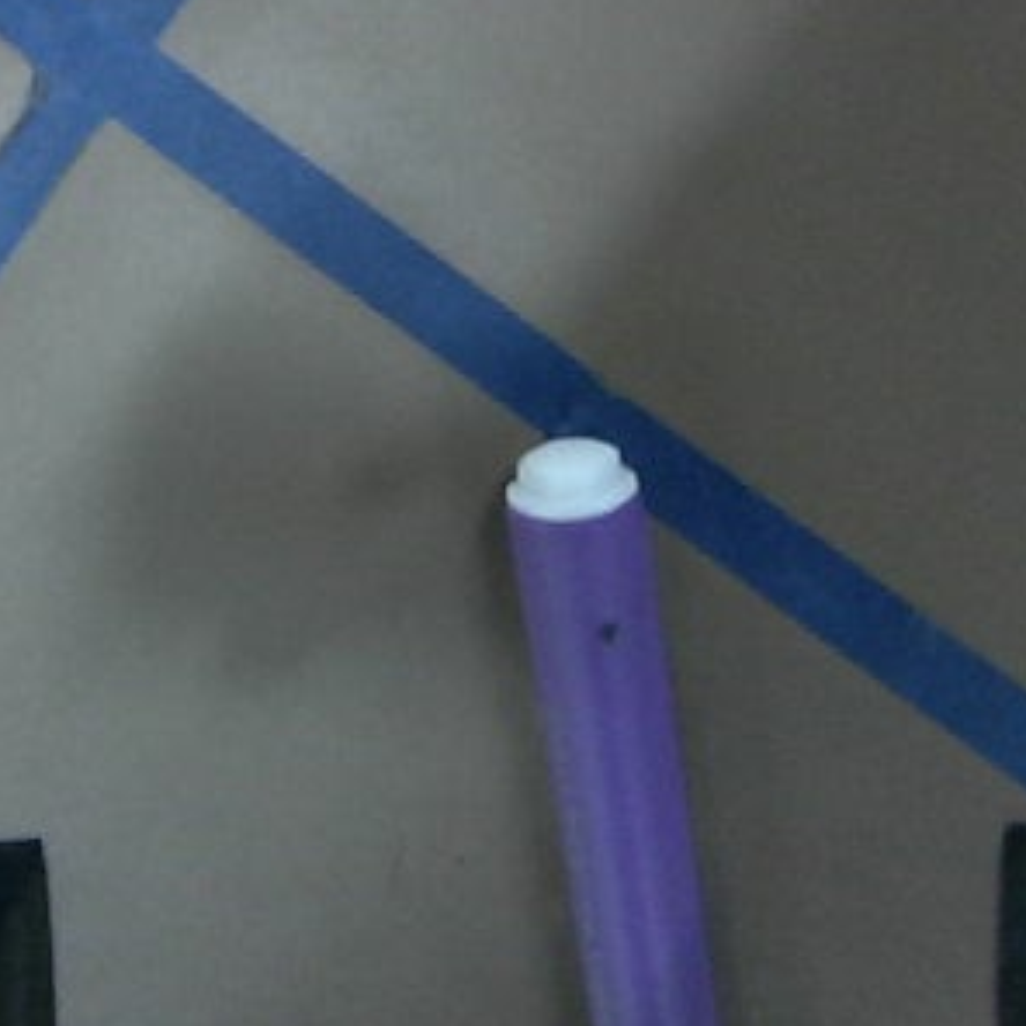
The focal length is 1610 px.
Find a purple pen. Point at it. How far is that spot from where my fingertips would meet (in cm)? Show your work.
Where the fingertips would meet: at (515, 873), depth ≈ 16.0 cm
Purple pen: at (577, 514), depth ≈ 18.1 cm
Forward = object depth - fingertip depth = 18.1 - 16.0 = 2.1 cm
Right of the fingertips ≈ 0.9 cm
Down from the fingertips ≈ -3.3 cm
Distance = √(forward² + right² + down²) = √(2.1² + 0.9² + (-3.3)²) = 4.0 cm
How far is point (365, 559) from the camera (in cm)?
19.9
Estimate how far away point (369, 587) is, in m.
0.200
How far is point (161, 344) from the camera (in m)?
0.195
